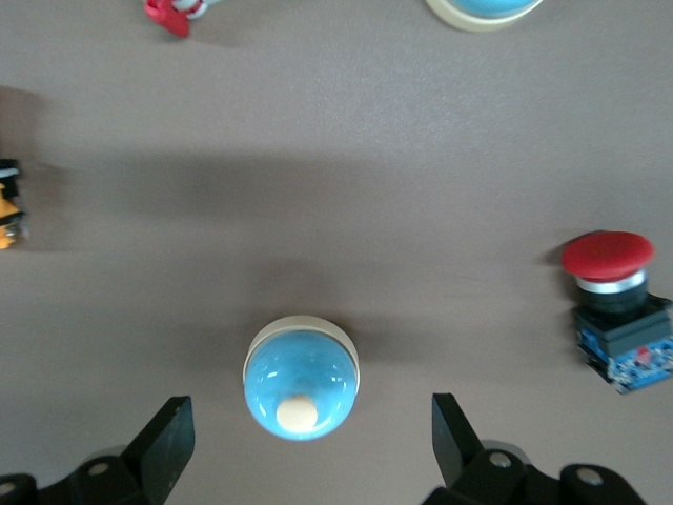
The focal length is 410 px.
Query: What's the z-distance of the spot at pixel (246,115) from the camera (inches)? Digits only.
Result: 7.6
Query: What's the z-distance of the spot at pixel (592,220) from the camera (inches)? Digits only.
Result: 8.3
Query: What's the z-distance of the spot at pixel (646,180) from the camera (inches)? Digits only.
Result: 8.1
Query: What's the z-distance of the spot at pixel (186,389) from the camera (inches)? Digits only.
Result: 9.1
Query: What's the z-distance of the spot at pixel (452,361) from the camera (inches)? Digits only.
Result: 9.1
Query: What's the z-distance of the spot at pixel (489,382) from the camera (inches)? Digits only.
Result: 9.2
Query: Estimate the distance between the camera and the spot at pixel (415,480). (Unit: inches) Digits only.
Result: 9.9
